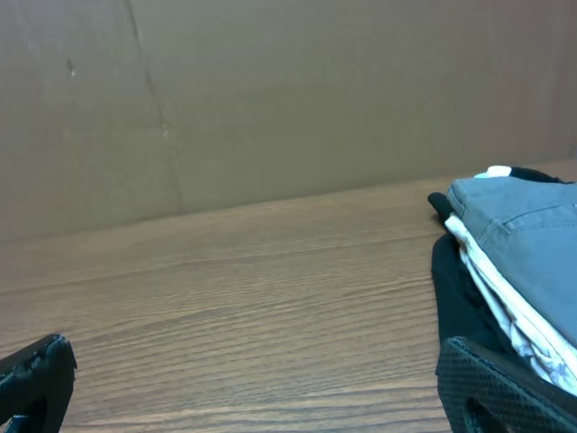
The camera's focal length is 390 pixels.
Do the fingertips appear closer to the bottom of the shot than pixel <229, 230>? Yes.
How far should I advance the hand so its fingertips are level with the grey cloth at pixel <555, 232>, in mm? 211 mm.
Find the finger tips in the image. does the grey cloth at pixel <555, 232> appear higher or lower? Higher.
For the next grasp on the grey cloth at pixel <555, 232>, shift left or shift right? Right.
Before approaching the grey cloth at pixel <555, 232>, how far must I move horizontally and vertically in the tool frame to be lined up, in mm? 244 mm to the right, 73 mm down.
